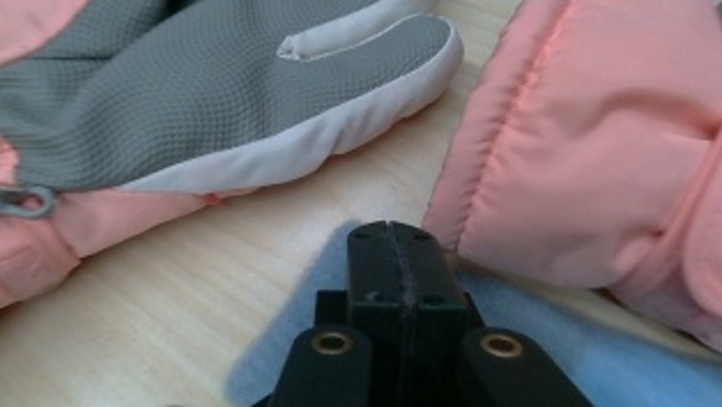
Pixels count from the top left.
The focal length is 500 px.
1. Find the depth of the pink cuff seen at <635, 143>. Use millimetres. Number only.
100
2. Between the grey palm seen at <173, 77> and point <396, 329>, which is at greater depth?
grey palm seen at <173, 77>
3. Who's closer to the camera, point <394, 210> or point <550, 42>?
point <550, 42>
